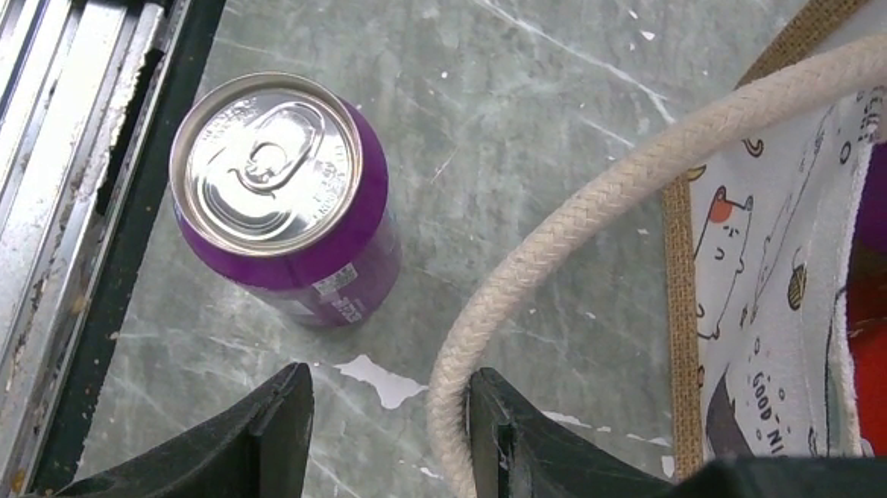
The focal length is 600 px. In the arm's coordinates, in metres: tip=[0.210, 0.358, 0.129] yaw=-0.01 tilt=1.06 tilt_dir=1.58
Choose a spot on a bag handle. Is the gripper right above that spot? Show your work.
Bag handle: pixel (823, 78)
Going straight down, the gripper lands at: (413, 389)
Offset right in the picture ≈ 0.082 m
Offset up in the picture ≈ 0.054 m
Picture right, in the arm's axes = (cos(yaw), sin(yaw)) = (cos(-0.01), sin(-0.01)) = (1.000, -0.010)
Picture up, in the arm's axes = (-sin(yaw), cos(yaw)) = (0.010, 1.000)
Move = offset right × picture right + offset up × picture up = 0.082 × (1.000, -0.010) + 0.054 × (0.010, 1.000) = (0.083, 0.053) m
New position = tip + move = (0.210, 0.358) + (0.083, 0.053) = (0.293, 0.411) m
Length of the move = √(0.083² + 0.053²) = 0.098 m
Lined up (within 0.02 m)? 0.098 ≥ 0.02, so no
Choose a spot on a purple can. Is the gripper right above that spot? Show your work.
Purple can: pixel (277, 172)
Going straight down, the gripper lands at: (413, 389)
Offset right in the picture ≈ -0.035 m
Offset up in the picture ≈ 0.056 m
Picture right, in the arm's axes = (cos(yaw), sin(yaw)) = (cos(-0.01), sin(-0.01)) = (1.000, -0.010)
Picture up, in the arm's axes = (-sin(yaw), cos(yaw)) = (0.010, 1.000)
Move = offset right × picture right + offset up × picture up = -0.035 × (1.000, -0.010) + 0.056 × (0.010, 1.000) = (-0.034, 0.056) m
New position = tip + move = (0.210, 0.358) + (-0.034, 0.056) = (0.176, 0.414) m
Length of the move = √((-0.034)² + 0.056²) = 0.066 m
Lined up (within 0.02 m)? 0.066 ≥ 0.02, so no
